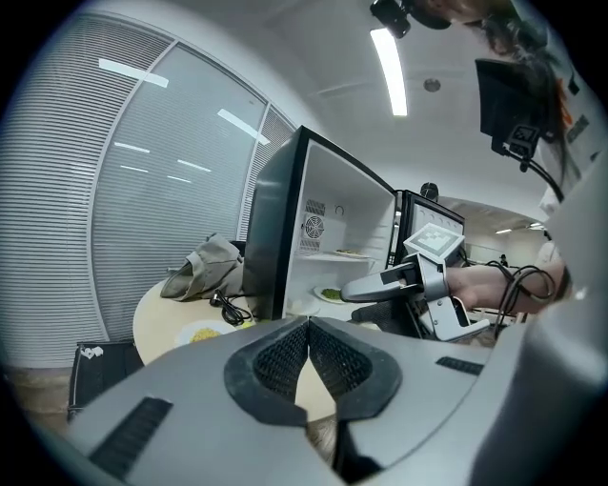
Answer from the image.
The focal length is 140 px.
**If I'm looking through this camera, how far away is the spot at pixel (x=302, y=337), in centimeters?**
Around 9.2 cm

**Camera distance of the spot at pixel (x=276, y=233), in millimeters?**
Around 264 mm

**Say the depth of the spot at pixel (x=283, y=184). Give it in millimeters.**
Around 263 mm

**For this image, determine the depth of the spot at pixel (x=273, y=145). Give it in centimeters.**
Around 138.3 cm

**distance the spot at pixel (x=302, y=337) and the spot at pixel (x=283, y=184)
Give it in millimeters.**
Around 251 mm

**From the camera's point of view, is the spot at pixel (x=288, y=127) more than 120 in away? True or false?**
False

